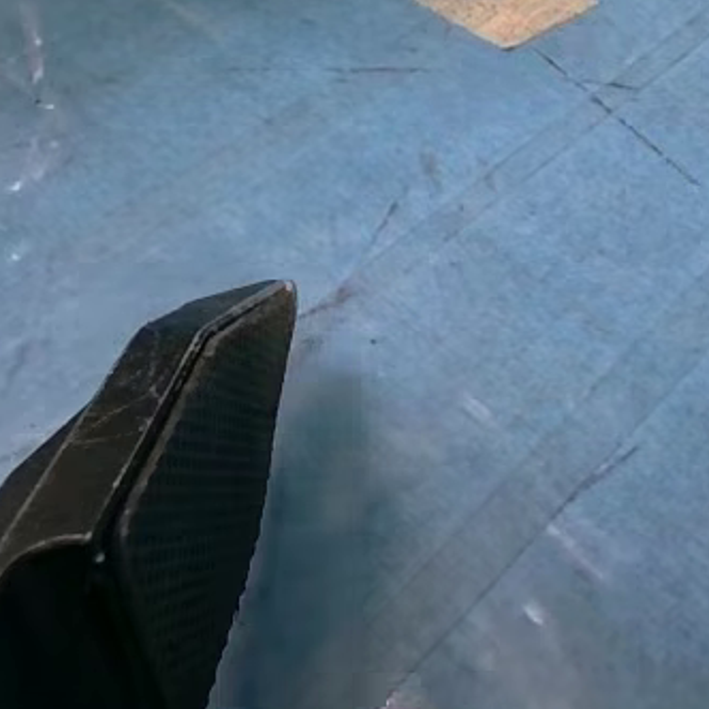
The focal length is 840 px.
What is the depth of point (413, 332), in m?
0.12
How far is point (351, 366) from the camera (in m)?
0.12
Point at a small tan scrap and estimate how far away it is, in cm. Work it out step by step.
Location: (515, 13)
Opposite edges: (453, 23), (595, 2)
Span in the image = √((595 - 453)² + (23 - 2)²) = 144 px
Actual span ≈ 2.9 cm
Depth = focal length · actual span / span in the image = 840 · 2.9 / 144 = 16.9 cm
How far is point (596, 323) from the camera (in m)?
0.12
